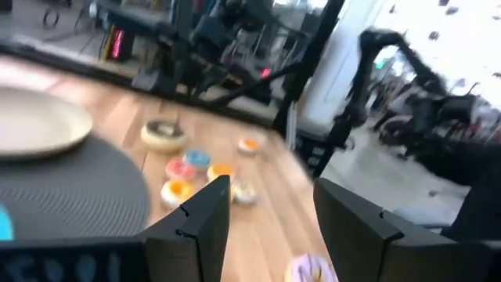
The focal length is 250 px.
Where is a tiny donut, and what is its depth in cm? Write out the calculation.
Position in the image: (176, 193)
Opposite edges: (164, 203), (186, 182)
Apparent size = sqrt((186 - 164)**2 + (203 - 182)**2) = 30 px
Physical size ~ 4.5 cm
Depth = focal length * physical size / apparent size = 250 * 4.5 / 30 = 37.5 cm
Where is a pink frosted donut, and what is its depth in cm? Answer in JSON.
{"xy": [308, 269], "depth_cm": 29.8}
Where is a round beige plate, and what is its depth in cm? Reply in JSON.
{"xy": [45, 124], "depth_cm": 38.7}
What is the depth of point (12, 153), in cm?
29.5
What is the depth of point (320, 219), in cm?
9.9
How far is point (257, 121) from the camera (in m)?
0.74
